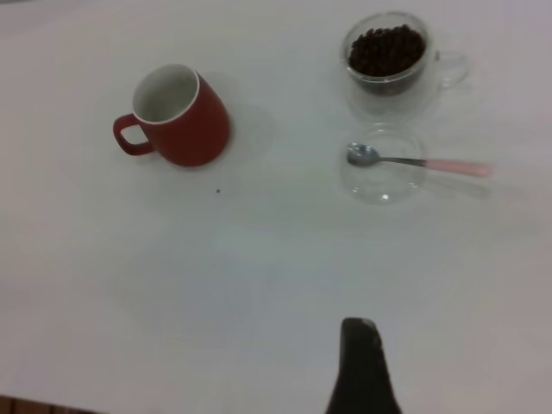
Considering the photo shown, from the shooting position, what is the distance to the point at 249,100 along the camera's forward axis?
24.33 inches

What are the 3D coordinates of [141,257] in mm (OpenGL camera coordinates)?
(-141, -49, -567)

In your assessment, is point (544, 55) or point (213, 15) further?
point (213, 15)

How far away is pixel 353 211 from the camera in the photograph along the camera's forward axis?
0.52m

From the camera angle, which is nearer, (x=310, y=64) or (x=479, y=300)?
(x=479, y=300)

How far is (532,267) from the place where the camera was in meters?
0.45

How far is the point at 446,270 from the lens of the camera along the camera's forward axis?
18.61 inches

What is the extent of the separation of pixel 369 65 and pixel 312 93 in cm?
10.1

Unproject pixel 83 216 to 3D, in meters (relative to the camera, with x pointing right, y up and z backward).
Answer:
(-0.218, -0.006, -0.612)

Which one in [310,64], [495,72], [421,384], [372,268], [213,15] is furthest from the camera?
[213,15]

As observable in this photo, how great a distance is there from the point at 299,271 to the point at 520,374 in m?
0.20

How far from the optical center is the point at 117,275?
566 mm

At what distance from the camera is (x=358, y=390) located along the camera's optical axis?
0.302 feet

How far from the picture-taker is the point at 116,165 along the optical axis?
2.069ft

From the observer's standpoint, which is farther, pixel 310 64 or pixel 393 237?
pixel 310 64

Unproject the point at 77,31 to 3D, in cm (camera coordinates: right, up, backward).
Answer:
(-27.8, 25.8, -75.6)

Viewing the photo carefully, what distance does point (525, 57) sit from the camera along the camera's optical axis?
1.785ft

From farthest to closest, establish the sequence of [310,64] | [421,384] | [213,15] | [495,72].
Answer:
[213,15]
[310,64]
[495,72]
[421,384]

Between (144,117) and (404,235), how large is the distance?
0.944 feet

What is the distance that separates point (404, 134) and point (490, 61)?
119mm

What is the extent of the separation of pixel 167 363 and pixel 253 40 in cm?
39.8

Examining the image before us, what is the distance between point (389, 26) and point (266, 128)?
6.57 inches

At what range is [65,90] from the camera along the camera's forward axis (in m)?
0.71
